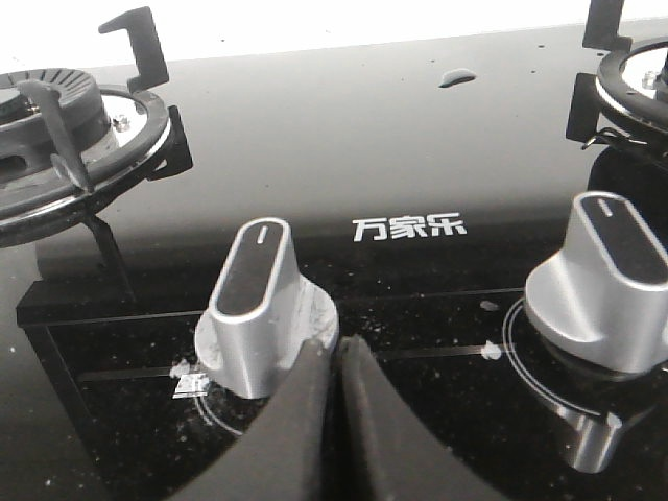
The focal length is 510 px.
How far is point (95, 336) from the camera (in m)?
0.187
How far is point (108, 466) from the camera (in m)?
0.144
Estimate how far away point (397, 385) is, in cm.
15.7
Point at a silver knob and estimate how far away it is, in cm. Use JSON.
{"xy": [261, 303], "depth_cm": 13.5}
